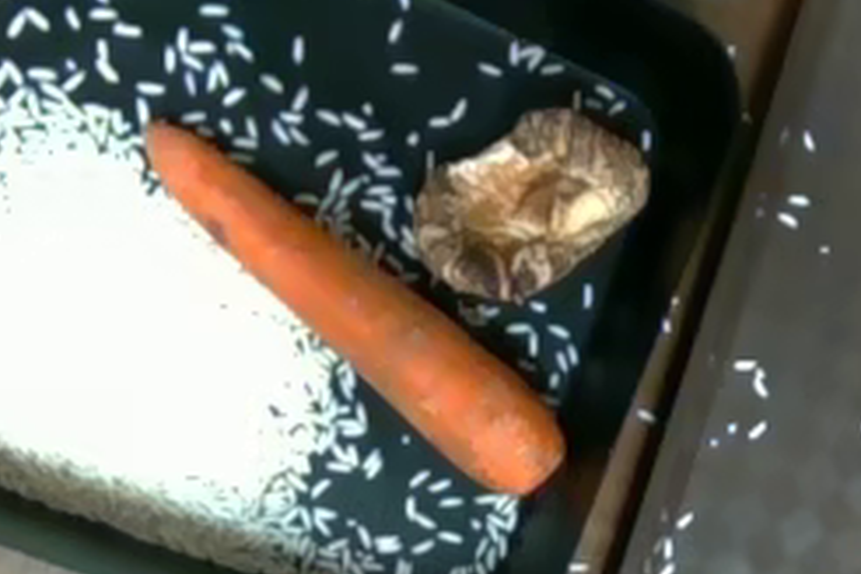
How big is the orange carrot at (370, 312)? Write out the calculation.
True size ~ 13.2 cm
Edges: (171, 127), (547, 478)
Size in pixels = sqrt((547 - 171)**2 + (478 - 127)**2) = 514 px
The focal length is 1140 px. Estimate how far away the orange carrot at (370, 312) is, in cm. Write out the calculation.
Depth = focal length * true size / size in pixels = 1140 * 13.2 / 514 = 29.3 cm
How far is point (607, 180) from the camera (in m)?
0.30
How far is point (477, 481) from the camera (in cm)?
30.1
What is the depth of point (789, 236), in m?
0.34
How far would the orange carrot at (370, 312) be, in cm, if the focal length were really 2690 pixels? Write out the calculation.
Depth = focal length * true size / size in pixels = 2690 * 13.2 / 514 = 69.1 cm
